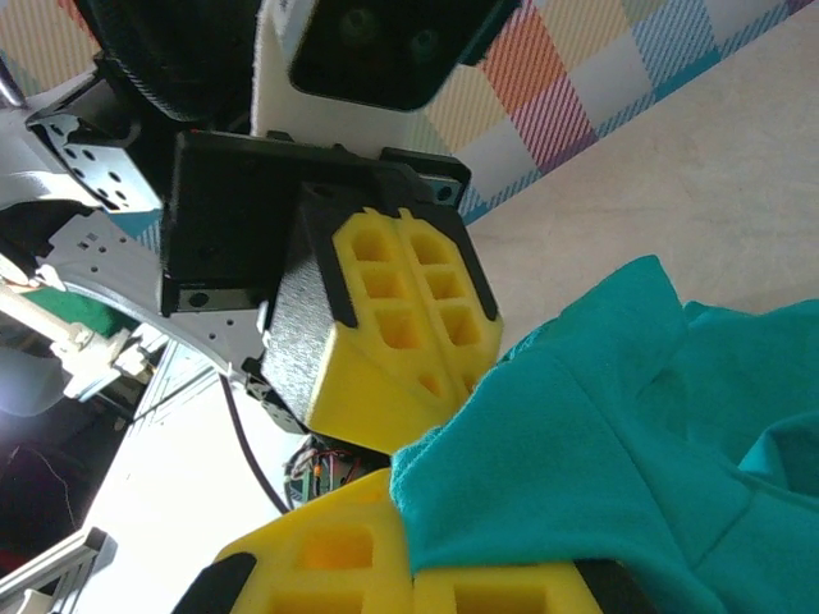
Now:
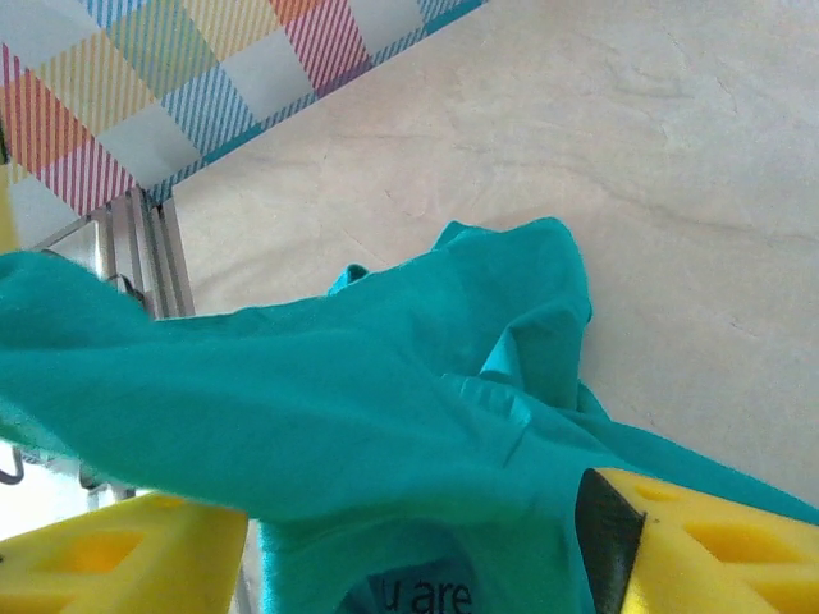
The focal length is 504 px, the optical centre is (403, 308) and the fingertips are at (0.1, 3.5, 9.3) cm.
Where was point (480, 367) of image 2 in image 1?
[736, 466]
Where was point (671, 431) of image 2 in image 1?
out of view
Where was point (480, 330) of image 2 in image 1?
[730, 427]
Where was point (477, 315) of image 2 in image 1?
[726, 410]
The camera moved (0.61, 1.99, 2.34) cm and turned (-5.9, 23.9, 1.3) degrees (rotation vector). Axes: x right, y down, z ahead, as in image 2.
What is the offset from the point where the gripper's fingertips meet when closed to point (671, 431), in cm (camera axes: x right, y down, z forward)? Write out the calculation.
In image 1: out of view, so can't triangulate
Estimated depth ≈ 27.4 cm
Right of the camera ≈ 14.7 cm
Down from the camera ≈ 6.8 cm
Offset = (right, down, depth) − fingertips = (14.7, 6.8, 27.4) − (0.1, 3.5, 9.3) = (14.6, 3.3, 18.1) cm
Is that point where the fingertips would close? no
